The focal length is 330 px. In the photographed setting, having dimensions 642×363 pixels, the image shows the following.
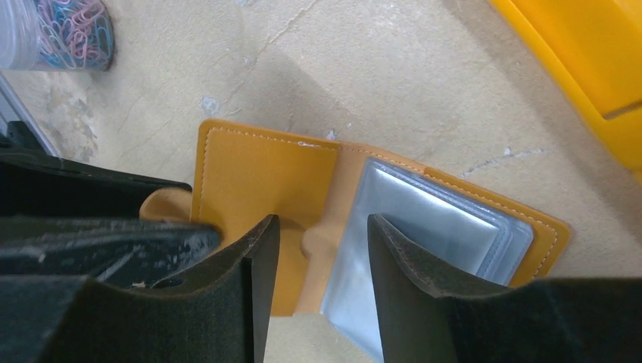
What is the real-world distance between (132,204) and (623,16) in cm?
18.2

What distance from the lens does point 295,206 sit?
156 millimetres

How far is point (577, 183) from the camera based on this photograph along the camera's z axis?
117mm

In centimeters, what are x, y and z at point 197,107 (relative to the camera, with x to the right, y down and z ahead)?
(-8.1, -5.0, 20.5)

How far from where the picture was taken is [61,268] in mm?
113

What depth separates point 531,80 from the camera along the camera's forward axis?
0.383 ft

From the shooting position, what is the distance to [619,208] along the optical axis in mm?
113

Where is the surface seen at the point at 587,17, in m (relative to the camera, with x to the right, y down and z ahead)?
(0.061, -0.040, 0.077)

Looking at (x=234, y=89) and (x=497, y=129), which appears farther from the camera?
(x=234, y=89)

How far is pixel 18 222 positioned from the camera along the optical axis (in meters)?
0.102

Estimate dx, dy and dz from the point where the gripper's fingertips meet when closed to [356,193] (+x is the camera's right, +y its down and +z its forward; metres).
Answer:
(0.016, -0.012, 0.009)

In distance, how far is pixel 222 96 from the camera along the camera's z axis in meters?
0.192

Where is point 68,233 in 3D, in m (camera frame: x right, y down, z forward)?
(-0.087, 0.016, 0.110)

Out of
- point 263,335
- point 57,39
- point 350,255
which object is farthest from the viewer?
point 57,39

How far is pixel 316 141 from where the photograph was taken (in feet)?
0.479

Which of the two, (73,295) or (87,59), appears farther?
(87,59)

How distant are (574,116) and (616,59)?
0.138ft

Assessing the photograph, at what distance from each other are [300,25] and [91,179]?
11.7 centimetres

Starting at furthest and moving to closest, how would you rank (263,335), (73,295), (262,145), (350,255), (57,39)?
(57,39) → (350,255) → (262,145) → (263,335) → (73,295)

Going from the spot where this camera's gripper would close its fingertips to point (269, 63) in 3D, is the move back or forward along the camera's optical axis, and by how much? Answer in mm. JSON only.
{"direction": "forward", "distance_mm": 21}

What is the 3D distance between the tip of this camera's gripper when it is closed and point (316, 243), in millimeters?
26

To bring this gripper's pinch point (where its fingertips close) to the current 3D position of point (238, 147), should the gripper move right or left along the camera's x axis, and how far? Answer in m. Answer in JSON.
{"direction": "left", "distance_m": 0.036}

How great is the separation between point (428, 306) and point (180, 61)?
205 millimetres

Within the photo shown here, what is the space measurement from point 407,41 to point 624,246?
0.110 metres

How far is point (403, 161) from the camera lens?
0.147m

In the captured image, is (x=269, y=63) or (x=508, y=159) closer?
(x=508, y=159)

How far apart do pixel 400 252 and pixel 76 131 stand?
0.319m
